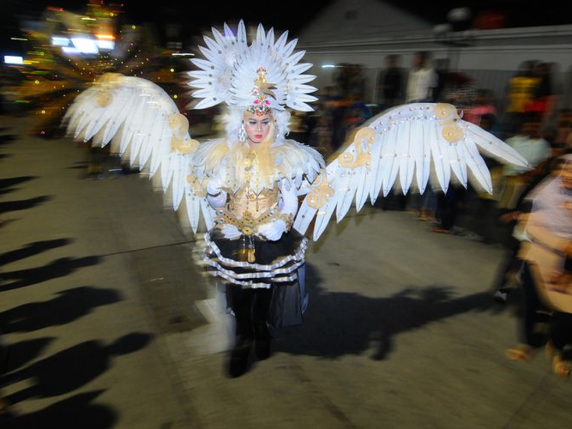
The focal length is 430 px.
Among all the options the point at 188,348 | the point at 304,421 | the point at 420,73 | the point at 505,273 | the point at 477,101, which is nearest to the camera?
the point at 304,421

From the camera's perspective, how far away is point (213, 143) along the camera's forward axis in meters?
2.85

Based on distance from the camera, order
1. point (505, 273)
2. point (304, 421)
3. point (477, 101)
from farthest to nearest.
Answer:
point (477, 101) → point (505, 273) → point (304, 421)

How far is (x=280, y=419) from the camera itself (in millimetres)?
2486

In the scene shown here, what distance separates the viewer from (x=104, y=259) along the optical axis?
4.63 metres

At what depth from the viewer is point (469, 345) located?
3.24m

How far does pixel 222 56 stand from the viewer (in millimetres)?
2724

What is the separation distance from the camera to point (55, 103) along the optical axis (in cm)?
707

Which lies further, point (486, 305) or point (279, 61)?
point (486, 305)

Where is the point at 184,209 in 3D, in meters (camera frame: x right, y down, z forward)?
(-0.81, -0.04, 3.46)

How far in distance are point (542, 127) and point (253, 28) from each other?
3947mm

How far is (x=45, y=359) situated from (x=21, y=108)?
15627 millimetres

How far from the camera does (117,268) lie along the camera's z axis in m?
4.43

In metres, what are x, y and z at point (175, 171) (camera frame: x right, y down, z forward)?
(-0.81, -0.32, 3.18)

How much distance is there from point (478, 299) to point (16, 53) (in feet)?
80.6

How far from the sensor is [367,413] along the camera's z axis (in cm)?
255

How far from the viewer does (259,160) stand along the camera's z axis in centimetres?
275

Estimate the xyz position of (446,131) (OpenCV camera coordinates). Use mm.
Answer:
(1061, -547, 2812)

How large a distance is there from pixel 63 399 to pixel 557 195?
329cm

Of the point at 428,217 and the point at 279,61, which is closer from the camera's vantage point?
the point at 279,61

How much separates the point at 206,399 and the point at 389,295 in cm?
202

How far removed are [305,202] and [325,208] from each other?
0.15 meters

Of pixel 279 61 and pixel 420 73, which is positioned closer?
pixel 279 61
